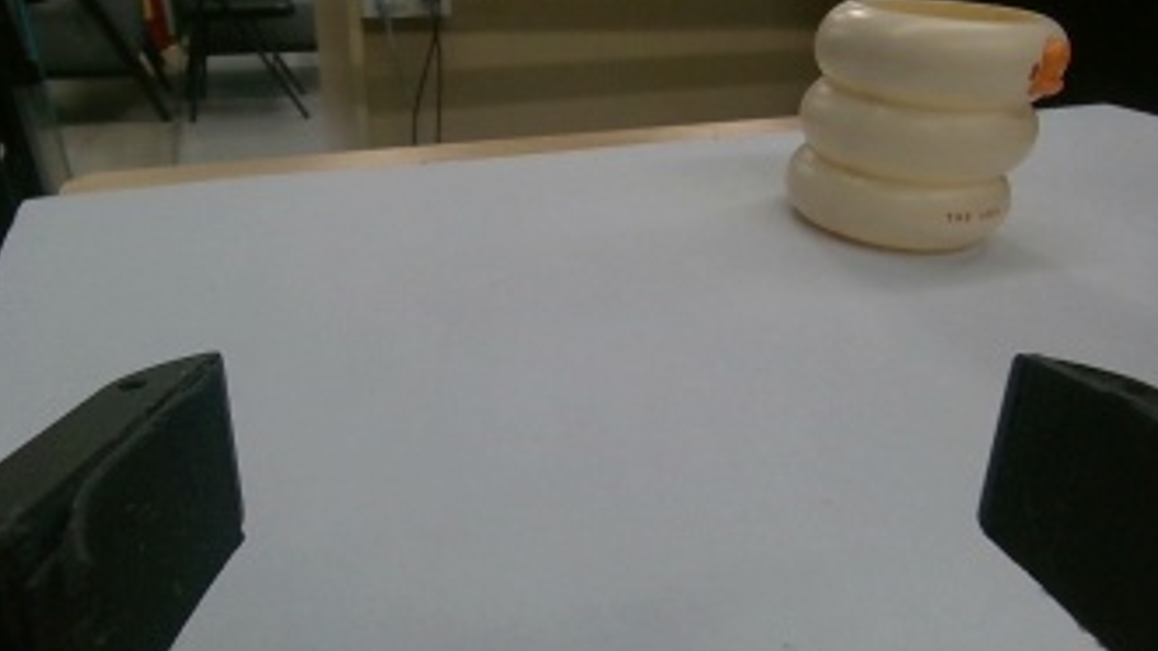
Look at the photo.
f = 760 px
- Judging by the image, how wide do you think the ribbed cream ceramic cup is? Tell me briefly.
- Close to 9.6 centimetres.
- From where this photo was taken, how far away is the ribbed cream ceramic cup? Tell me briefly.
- I'd say 30.8 centimetres.
